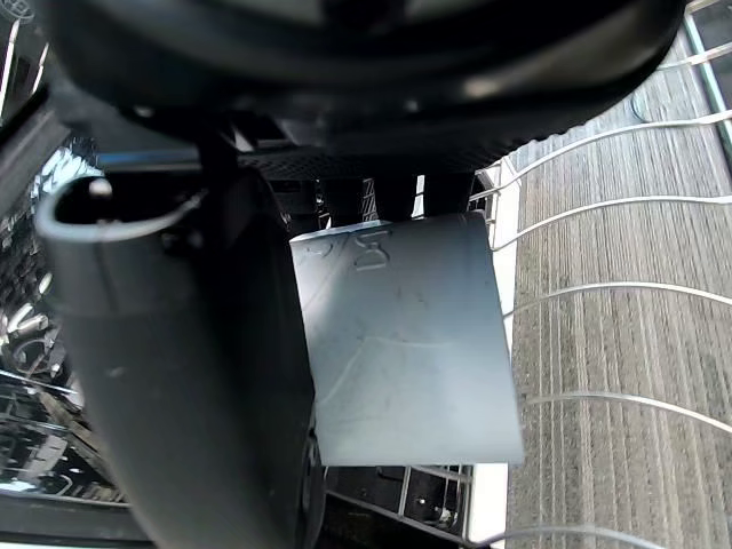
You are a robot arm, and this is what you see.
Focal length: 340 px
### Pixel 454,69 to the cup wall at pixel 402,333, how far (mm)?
59 mm

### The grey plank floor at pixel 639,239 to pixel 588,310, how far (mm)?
129 mm

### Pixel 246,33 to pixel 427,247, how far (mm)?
65 mm

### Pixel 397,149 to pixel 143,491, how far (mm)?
65 mm

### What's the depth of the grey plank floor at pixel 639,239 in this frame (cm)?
50.7 cm

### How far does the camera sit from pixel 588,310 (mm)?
507 mm

